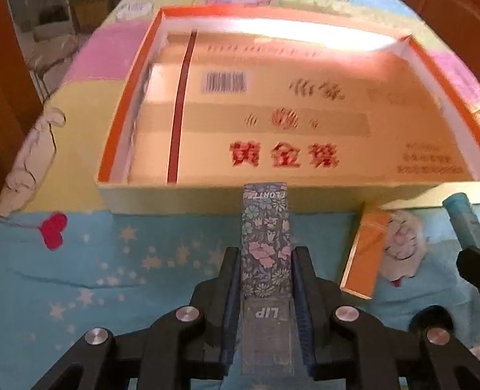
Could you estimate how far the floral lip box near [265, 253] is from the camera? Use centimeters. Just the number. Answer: 11
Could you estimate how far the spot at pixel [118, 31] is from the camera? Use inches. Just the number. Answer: 12
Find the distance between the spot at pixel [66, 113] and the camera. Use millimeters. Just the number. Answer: 214
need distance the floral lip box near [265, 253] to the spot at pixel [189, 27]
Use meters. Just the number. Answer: 0.28
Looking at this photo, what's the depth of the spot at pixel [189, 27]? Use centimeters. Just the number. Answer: 29
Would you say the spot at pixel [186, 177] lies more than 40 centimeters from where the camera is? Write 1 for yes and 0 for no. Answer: 0
